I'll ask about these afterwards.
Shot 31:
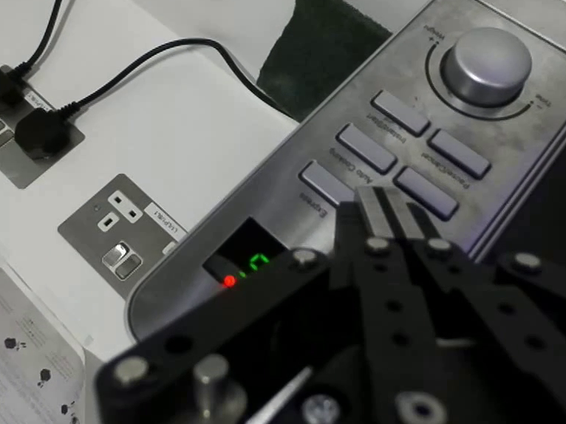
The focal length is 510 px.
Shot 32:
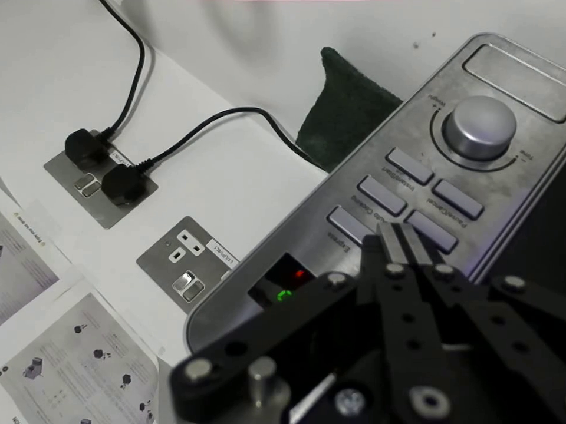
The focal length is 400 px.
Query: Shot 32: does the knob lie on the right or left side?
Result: Right
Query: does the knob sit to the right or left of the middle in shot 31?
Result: Right
